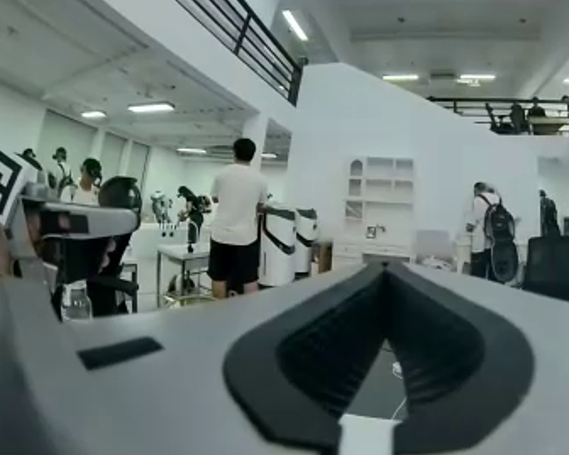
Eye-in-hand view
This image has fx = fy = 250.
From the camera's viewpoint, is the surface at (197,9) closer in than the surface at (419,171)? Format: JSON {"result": true}
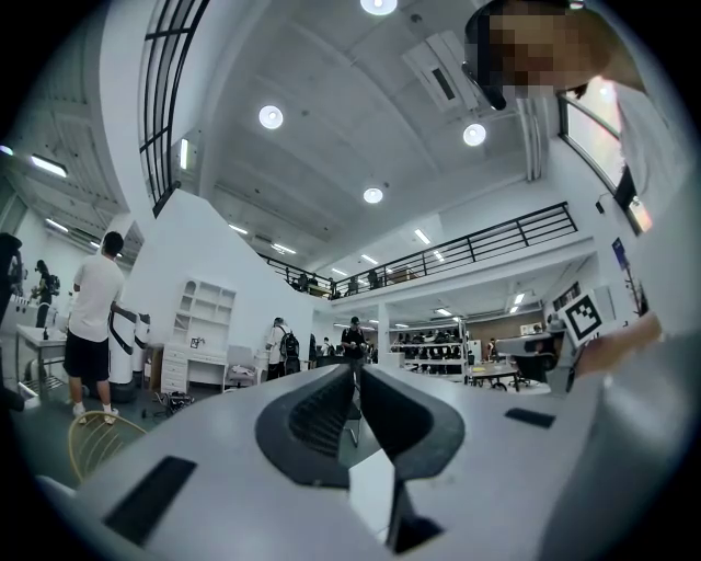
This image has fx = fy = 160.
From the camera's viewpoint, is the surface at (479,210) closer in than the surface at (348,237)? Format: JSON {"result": true}
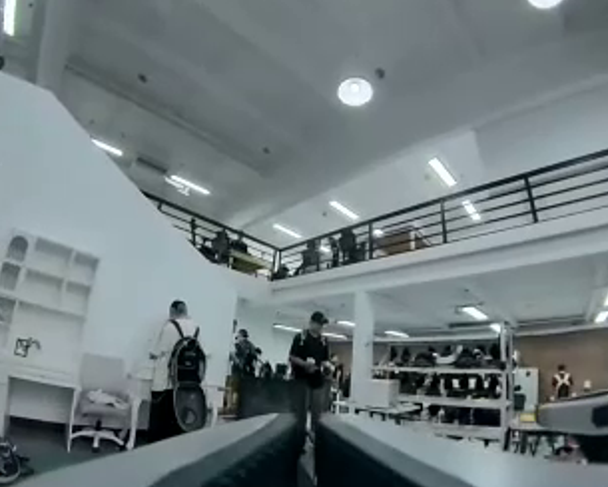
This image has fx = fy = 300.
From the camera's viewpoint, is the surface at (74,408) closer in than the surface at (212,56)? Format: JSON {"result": true}
